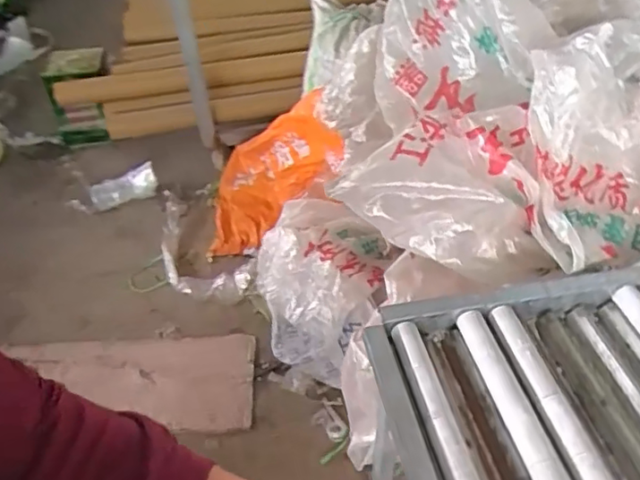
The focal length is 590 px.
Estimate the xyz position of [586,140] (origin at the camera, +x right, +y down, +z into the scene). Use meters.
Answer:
(0.474, -0.177, 1.045)

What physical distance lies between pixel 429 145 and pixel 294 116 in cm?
63.2

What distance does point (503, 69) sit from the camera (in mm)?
1222

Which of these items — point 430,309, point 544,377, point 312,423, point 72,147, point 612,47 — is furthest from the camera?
point 72,147

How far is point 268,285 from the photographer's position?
4.739ft

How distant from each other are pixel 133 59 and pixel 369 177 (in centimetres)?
122.8

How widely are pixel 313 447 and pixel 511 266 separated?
735mm

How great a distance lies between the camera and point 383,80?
1.246 metres

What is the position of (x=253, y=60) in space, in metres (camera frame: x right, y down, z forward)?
(-0.233, -0.630, 2.064)

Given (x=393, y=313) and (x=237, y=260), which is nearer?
(x=393, y=313)

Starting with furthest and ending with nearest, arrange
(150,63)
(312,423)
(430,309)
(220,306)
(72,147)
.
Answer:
(72,147) > (150,63) > (220,306) > (312,423) > (430,309)

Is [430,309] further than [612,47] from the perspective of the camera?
No

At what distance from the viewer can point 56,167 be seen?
82.82 inches

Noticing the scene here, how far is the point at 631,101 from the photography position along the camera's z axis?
1058 millimetres

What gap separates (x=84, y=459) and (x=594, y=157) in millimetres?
967

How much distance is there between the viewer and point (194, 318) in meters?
1.754

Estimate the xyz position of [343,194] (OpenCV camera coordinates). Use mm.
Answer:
(42, -81, 1056)

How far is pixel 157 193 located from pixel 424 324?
4.602 feet

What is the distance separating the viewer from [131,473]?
0.376 meters

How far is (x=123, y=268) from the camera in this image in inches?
74.41

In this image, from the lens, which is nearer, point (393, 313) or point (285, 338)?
point (393, 313)

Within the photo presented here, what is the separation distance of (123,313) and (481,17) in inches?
51.37

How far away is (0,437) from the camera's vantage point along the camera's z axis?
353mm
